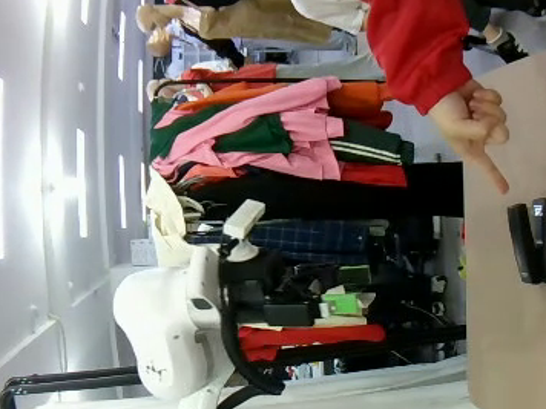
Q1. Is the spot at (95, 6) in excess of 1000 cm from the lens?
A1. no

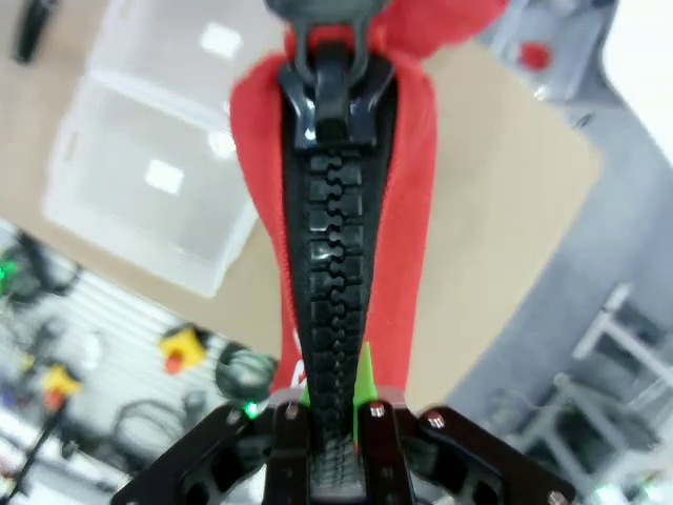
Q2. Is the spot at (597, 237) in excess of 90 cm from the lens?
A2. yes

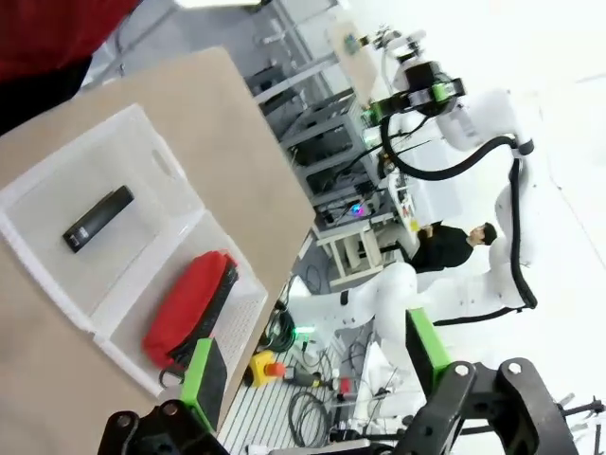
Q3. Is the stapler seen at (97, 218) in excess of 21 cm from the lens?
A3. yes

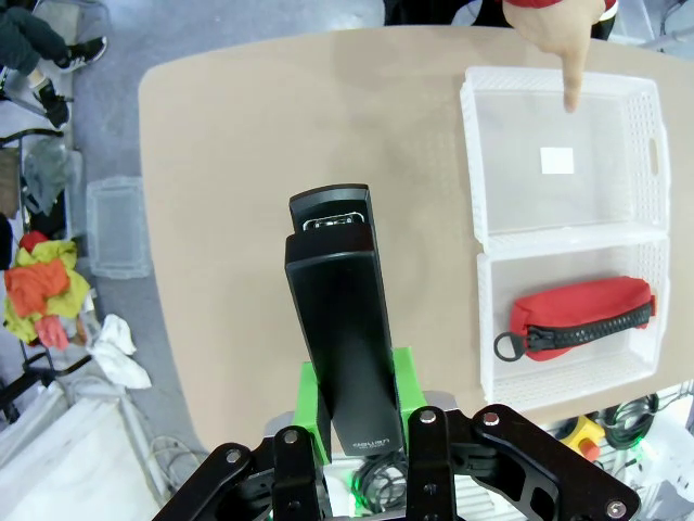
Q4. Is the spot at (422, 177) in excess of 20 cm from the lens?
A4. yes

